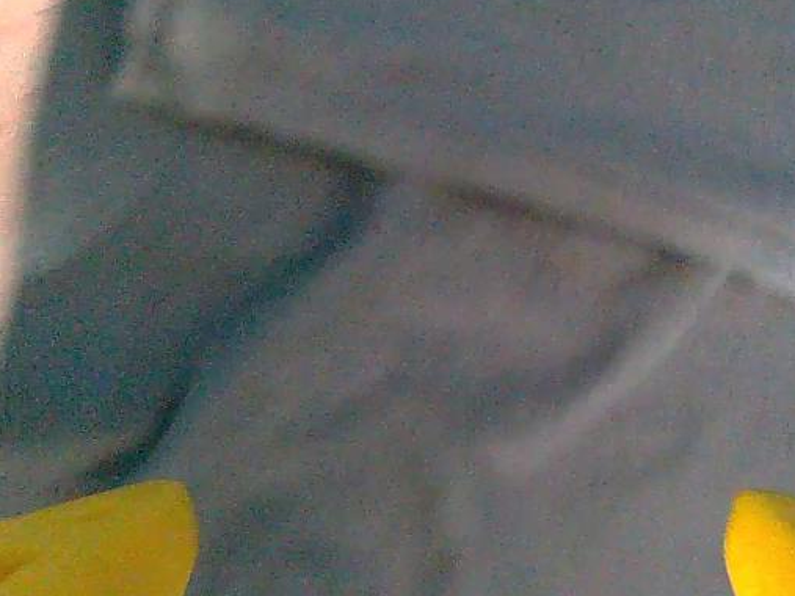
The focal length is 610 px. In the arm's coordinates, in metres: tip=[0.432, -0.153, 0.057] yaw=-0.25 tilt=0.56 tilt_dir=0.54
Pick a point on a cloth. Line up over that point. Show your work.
Cloth: pixel (461, 413)
Spot straight below the gripper: (376, 435)
Gap right in the picture ≈ 0.020 m
Gap up in the picture ≈ 0.002 m
Picture right, in the arm's axes = (cos(yaw), sin(yaw)) = (cos(-0.25), sin(-0.25)) = (0.969, -0.247)
Picture up, in the arm's axes = (-sin(yaw), cos(yaw)) = (0.247, 0.969)
Move = gap right · picture right + gap up · picture up = 0.020 · (0.969, -0.247) + 0.002 · (0.247, 0.969) = (0.020, -0.003) m
Goal = tip + move = (0.432, -0.153) + (0.020, -0.003) = (0.452, -0.156) m
Length of the move = √(0.020² + (-0.003)²) = 0.02022 m
Lined up before the move (within 0.02 m)? 0.02022 ≥ 0.02, so no
